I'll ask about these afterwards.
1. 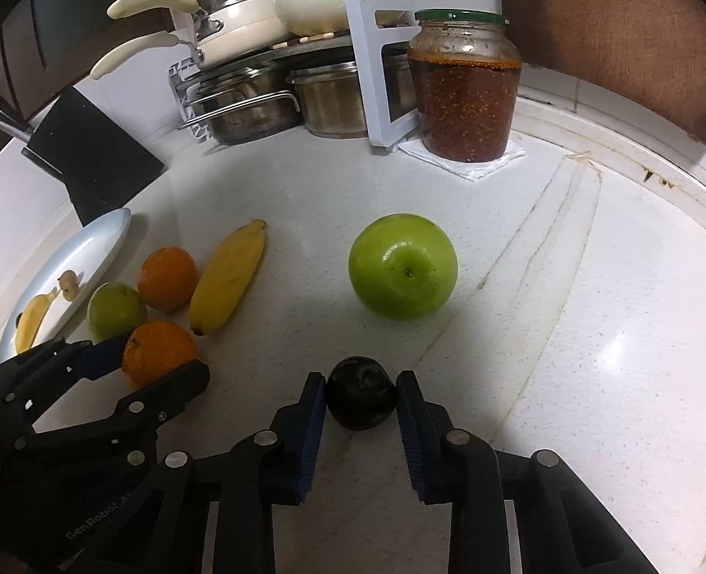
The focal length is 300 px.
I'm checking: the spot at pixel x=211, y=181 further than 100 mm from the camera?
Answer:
yep
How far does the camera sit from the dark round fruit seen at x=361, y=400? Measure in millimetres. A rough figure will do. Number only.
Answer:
107
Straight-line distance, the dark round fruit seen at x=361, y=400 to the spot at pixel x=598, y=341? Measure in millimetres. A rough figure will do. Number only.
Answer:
131
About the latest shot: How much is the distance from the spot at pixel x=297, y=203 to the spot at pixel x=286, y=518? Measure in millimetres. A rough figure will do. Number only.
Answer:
223
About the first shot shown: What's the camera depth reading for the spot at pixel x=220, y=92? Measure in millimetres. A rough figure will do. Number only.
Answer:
329
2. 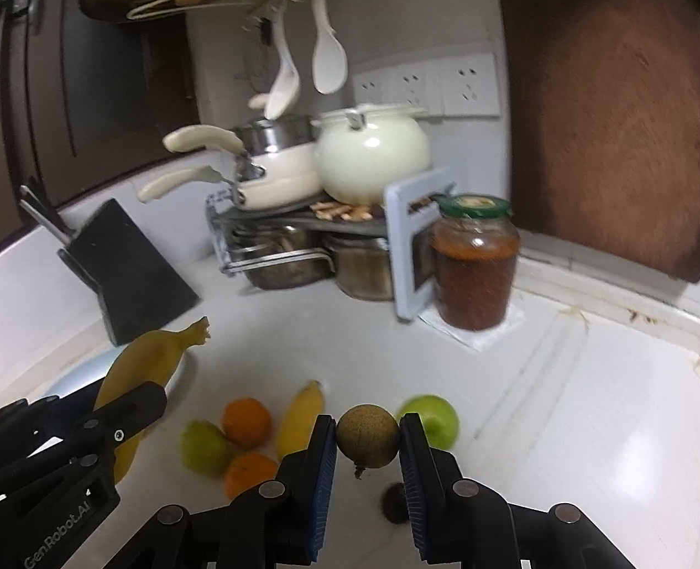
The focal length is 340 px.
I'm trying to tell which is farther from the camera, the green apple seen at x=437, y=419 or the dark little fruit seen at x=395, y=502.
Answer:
green apple
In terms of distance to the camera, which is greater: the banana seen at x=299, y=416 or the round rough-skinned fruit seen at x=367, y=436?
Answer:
banana
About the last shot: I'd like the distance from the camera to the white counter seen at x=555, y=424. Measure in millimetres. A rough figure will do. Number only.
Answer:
239
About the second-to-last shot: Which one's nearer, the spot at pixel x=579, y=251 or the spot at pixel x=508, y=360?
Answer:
spot at pixel x=508, y=360
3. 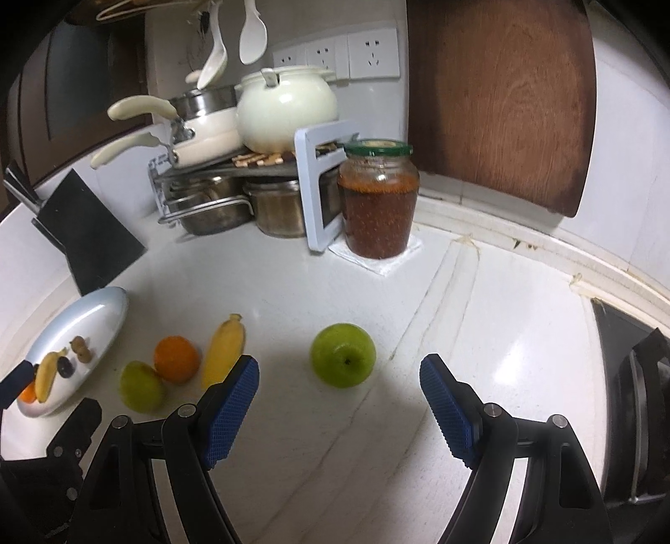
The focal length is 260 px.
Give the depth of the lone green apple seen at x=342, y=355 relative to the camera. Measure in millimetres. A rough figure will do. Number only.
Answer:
180
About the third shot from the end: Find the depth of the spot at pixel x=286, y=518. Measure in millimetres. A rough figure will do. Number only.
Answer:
98
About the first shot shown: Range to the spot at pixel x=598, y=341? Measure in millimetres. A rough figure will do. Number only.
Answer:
122
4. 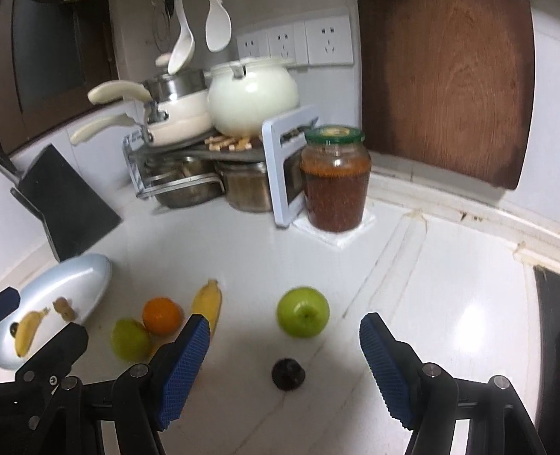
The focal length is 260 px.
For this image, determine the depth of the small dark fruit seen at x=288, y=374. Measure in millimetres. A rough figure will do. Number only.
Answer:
196
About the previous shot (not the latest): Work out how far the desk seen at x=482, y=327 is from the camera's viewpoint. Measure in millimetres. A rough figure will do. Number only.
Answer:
238
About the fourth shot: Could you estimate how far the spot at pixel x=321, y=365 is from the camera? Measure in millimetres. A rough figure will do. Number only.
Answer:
220
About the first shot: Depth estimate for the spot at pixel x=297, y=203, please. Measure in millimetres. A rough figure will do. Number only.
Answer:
245
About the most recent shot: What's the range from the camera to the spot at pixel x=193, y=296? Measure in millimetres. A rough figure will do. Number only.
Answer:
313
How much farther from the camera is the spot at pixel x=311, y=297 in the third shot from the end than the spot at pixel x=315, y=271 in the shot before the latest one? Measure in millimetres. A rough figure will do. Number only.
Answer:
189
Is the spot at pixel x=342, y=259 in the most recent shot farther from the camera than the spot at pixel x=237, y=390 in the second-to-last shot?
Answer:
yep
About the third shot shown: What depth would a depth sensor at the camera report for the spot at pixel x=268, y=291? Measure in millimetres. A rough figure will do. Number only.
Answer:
301
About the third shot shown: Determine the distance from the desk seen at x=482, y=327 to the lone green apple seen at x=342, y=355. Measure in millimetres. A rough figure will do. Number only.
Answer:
158
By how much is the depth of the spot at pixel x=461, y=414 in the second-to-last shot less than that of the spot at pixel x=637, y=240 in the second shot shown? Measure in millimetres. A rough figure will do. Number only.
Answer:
214
